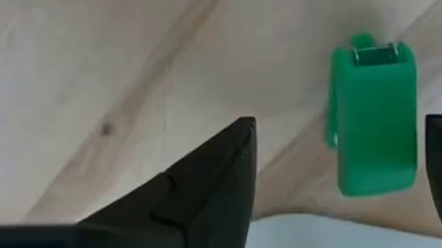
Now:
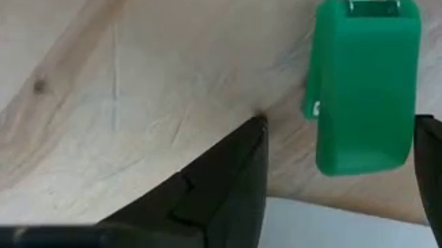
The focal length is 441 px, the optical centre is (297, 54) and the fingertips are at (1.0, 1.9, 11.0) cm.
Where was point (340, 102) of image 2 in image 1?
[352, 135]
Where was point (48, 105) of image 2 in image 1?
[112, 144]
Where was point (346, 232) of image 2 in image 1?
[369, 245]
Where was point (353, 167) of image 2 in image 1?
[371, 189]
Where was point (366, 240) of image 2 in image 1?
out of view
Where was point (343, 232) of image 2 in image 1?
[367, 245]
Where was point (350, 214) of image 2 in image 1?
[373, 229]
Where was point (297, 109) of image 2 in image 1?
[319, 138]
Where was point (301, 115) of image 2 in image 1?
[323, 144]
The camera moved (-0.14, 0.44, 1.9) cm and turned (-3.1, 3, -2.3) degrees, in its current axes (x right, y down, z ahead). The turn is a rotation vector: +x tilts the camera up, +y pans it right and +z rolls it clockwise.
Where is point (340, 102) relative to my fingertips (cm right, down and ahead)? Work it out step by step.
Same point in image 1: (352, 135)
Lens distortion: small
Corrected for the turn = (352, 135) rotated by (3.1, -3, 2.3) degrees = (326, 112)
Disparity in x = 326 − 340 = -14 px
Pixels from centre = 326 − 297 = 29 px
Depth = (focal length × move right − pixels from centre × move ahead) / disparity = (441 × (-0.14) − 29 × 1.9) / (-14) = (-61.74 − 55.1) / (-14) = -116.84 / (-14) = 8.3 cm
Right of the camera = (x − centre x) × depth / focal length = (340 − 297) × 8.3 / 441 = 0.8 cm
Down from the camera = (y − centre y) × depth / focal length = (102 − 54) × 8.3 / 441 = 0.9 cm
Offset = (right, down, depth) − fingertips = (0.8, 0.9, 8.3) − (1.0, 1.9, 11.0) = (-0.2, -1.0, -2.7) cm
Would the fingertips close on that exact spot? no
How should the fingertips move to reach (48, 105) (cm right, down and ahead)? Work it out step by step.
Same point in image 1: (112, 144)
Lens distortion: small
Corrected for the turn = (112, 144) rotated by (3.1, -3, 2.3) degrees = (83, 113)
Disparity in x = 83 − 48 = 35 px
Pixels from centre = 83 − 297 = -214 px
Depth = (focal length × move right − pixels from centre × move ahead) / disparity = (441 × (-0.14) − (-214) × 1.9) / 35 = (-61.74 − (-406.6)) / 35 = 344.86 / 35 = 9.9 cm
Right of the camera = (x − centre x) × depth / focal length = (48 − 297) × 9.9 / 441 = -5.6 cm
Down from the camera = (y − centre y) × depth / focal length = (105 − 54) × 9.9 / 441 = 1.1 cm
Offset = (right, down, depth) − fingertips = (-5.6, 1.1, 9.9) − (1.0, 1.9, 11.0) = (-6.6, -0.8, -1.1) cm
Would the fingertips close on that exact spot? no
